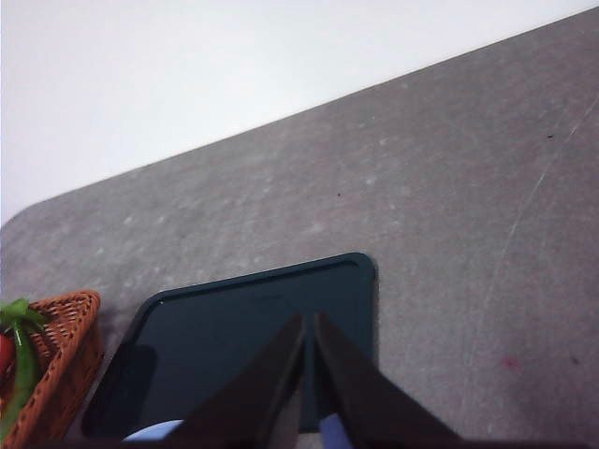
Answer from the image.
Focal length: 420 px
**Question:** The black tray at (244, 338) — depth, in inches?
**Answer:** Estimated at 14.8 inches.

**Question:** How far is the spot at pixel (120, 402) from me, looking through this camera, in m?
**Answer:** About 0.380 metres from the camera.

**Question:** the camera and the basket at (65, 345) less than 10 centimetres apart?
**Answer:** No

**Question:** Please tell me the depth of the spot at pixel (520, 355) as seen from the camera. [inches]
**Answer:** I'd estimate 11.0 inches.

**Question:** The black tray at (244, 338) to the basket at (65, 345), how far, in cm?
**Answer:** It comes to 15.6 centimetres.

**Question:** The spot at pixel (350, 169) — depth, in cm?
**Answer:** Roughly 53.5 centimetres from the viewpoint.

